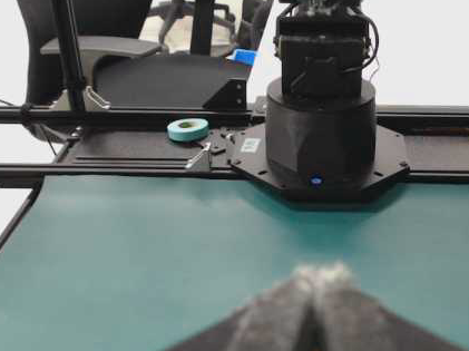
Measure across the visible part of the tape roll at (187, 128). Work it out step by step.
Real size ≈ 5.1 cm
Opposite edges: (166, 130), (208, 130)
Apparent size = 208 − 166 = 42 px
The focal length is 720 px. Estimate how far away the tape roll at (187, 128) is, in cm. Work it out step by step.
Distance = focal length × real size / apparent size = 720 × 5.1 / 42 = 87.4 cm
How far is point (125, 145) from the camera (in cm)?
87.9
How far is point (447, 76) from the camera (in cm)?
110.7
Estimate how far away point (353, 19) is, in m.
0.650
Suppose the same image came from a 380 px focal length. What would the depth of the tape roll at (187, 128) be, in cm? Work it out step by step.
Distance = focal length × real size / apparent size = 380 × 5.1 / 42 = 46.1 cm
